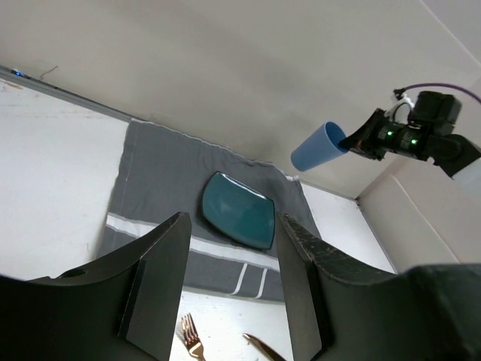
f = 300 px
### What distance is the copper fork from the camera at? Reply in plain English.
From the viewpoint of this photo, the copper fork is 425 millimeters away.

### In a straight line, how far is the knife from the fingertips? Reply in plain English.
The knife lies roughly 417 millimeters from the fingertips.

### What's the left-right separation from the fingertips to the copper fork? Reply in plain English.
The lateral shift required before the jaws line up with the copper fork is 64 millimeters left.

